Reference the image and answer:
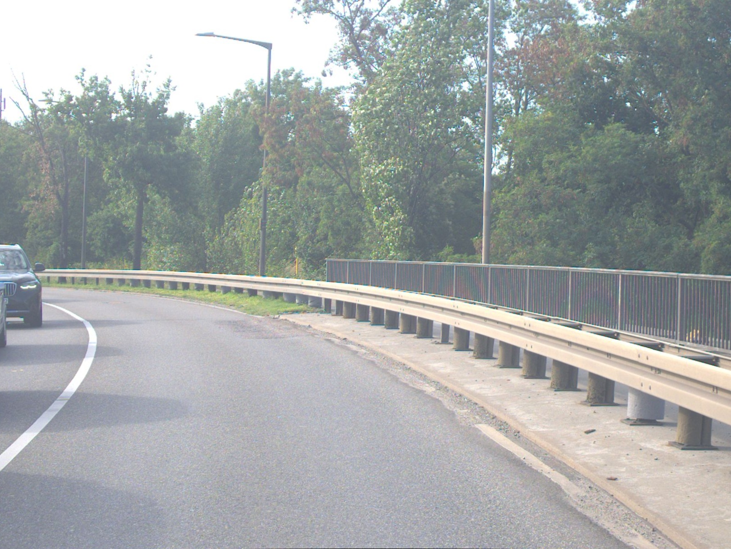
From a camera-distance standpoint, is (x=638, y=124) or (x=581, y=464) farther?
(x=638, y=124)

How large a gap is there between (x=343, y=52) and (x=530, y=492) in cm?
3582

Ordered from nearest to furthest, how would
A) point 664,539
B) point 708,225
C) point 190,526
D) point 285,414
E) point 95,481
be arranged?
point 664,539 → point 190,526 → point 95,481 → point 285,414 → point 708,225

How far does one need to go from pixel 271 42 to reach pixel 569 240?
2633cm

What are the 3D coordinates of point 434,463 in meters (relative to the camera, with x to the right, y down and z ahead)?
(0.47, 1.28, 10.70)

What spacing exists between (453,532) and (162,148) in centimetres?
4926

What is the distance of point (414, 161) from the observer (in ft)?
124

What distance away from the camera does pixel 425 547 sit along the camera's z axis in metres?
7.83

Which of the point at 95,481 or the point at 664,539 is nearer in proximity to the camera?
the point at 664,539

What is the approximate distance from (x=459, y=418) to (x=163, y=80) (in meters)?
47.0

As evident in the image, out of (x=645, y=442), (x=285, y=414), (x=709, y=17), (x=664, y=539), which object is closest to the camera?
(x=664, y=539)

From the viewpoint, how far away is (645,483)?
9131 mm

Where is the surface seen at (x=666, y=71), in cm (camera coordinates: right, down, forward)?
(672, -450, 3491)

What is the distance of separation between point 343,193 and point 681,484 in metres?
37.2

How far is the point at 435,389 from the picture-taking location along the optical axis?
15.6m

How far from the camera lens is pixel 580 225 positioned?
31025mm

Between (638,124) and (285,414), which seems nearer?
(285,414)

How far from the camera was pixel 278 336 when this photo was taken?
81.4ft

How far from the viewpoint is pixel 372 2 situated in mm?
44401

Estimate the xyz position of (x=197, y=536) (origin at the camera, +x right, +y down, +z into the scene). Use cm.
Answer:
(-86, 133, 802)

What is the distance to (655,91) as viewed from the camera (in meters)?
32.6

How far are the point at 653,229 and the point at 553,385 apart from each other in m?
17.4

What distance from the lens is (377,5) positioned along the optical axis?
4228 centimetres
